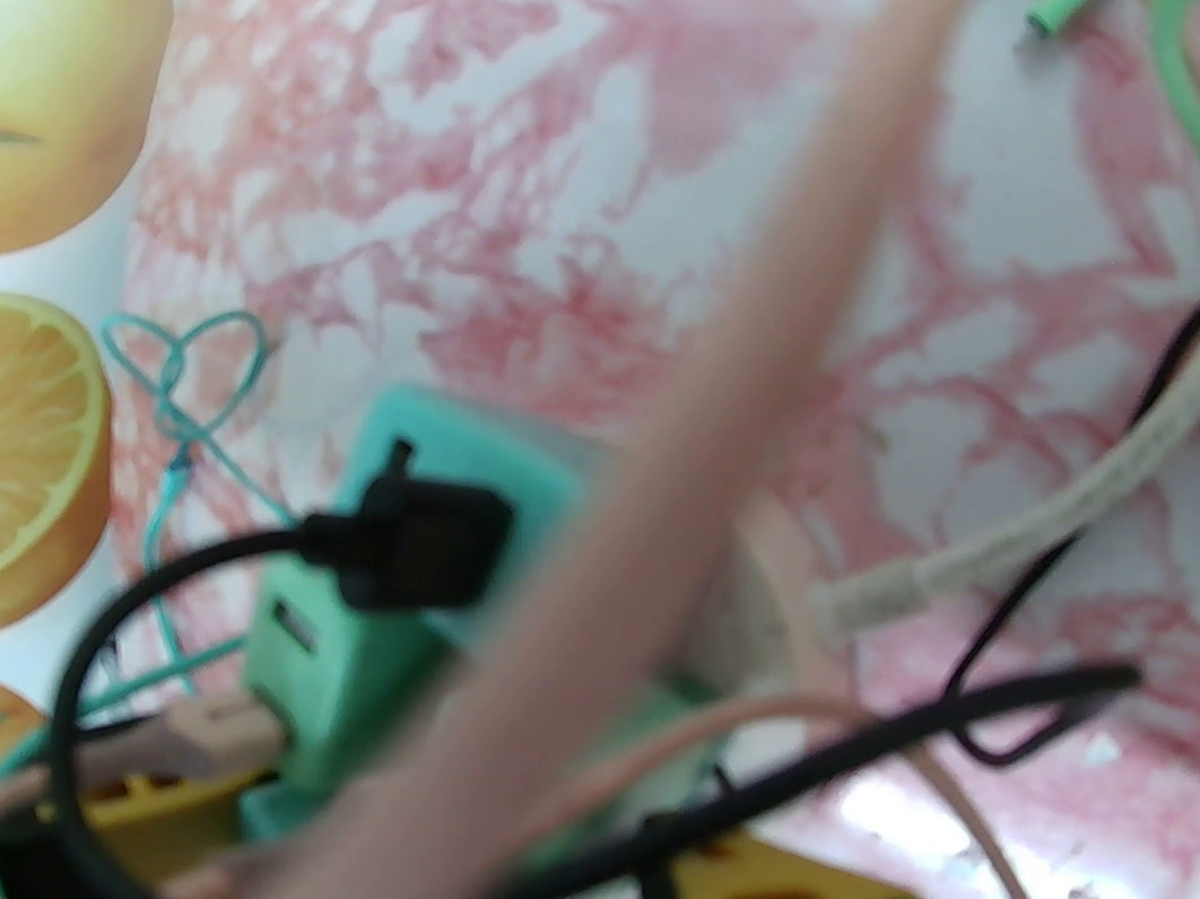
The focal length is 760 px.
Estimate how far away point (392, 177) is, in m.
0.218
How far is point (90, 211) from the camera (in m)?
0.456
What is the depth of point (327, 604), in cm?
10.7
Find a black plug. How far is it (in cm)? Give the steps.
Location: (438, 537)
Endpoints: (387, 612), (456, 483)
Size in the image = √((456 − 387)² + (612 − 483)²) = 146 px
True size ≈ 1.7 cm
Distance = focal length × true size ÷ size in the image = 760 × 1.7 ÷ 146 = 8.8 cm
